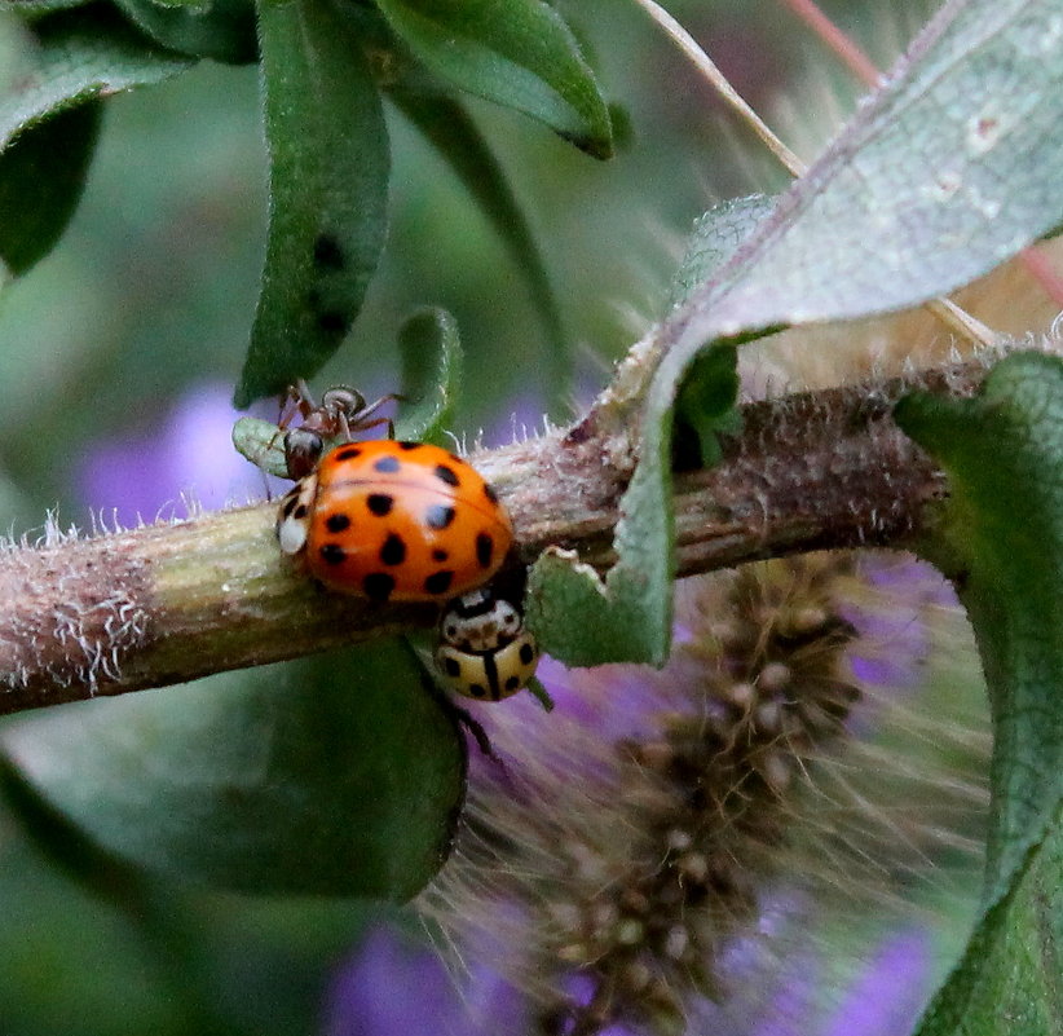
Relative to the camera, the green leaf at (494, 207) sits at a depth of 0.06 metres.
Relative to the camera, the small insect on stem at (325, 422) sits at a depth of 0.05 metres.
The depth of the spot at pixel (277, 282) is 0.05 metres.
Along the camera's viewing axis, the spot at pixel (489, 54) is 0.05 metres out.
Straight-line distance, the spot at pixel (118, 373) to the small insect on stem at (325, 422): 0.02 metres.
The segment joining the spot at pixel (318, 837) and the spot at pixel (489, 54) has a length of 0.02 metres.
